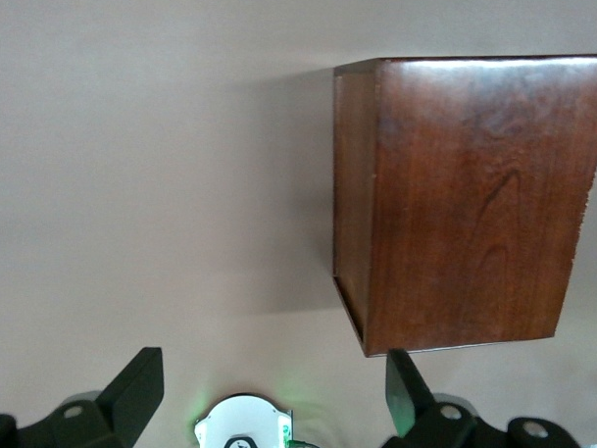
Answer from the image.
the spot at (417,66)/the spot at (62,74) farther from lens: the spot at (62,74)
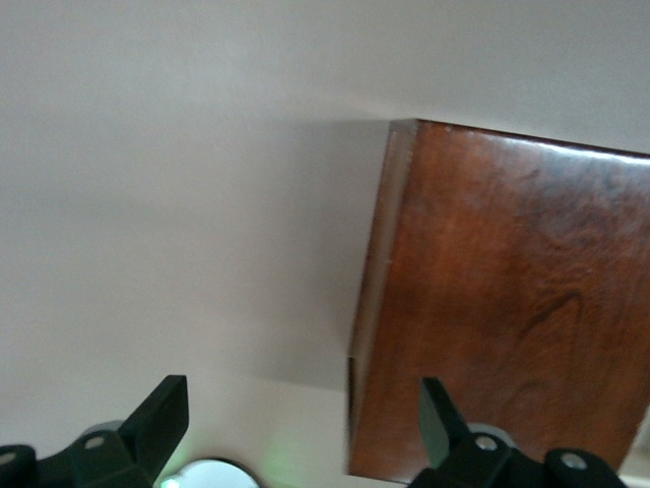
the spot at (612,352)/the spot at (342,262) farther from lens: the spot at (342,262)
